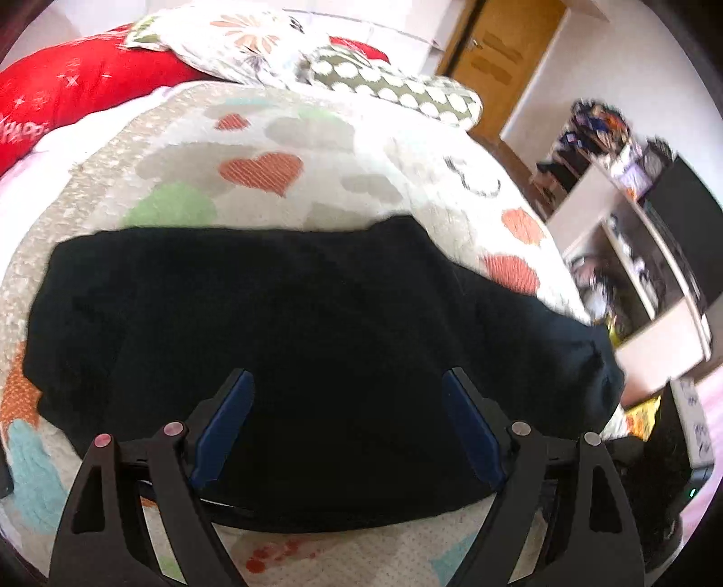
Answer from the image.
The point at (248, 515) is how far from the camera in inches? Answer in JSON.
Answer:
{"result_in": 4.0}
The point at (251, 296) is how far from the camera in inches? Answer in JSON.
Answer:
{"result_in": 6.3}
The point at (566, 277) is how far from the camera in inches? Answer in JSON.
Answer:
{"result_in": 12.7}
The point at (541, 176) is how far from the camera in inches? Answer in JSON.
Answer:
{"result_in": 66.4}
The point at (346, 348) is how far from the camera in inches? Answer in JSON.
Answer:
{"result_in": 6.2}
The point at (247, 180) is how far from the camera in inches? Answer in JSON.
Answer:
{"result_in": 10.0}
